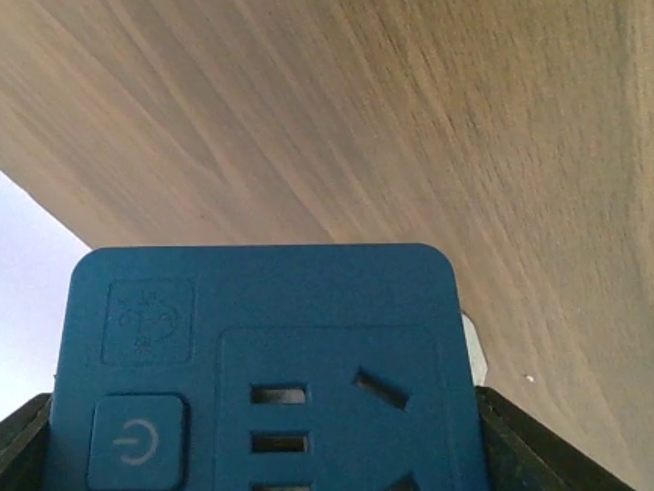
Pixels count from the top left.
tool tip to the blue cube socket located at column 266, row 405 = 1.7 centimetres.
